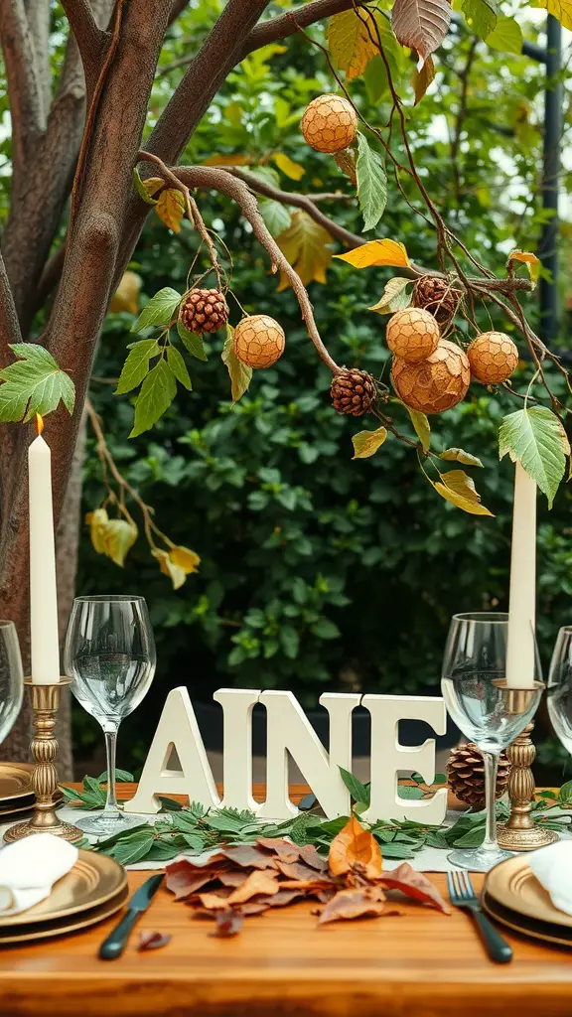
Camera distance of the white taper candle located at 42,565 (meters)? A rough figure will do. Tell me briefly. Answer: It's 1.4 meters away.
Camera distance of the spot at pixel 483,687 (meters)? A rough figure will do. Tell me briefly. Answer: It's 1.4 meters away.
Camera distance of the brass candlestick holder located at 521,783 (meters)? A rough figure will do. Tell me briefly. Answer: It's 1.4 meters away.
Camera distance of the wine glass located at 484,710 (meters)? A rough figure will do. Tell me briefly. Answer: It's 1.4 meters away.
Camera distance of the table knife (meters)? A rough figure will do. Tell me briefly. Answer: It's 1.2 meters away.
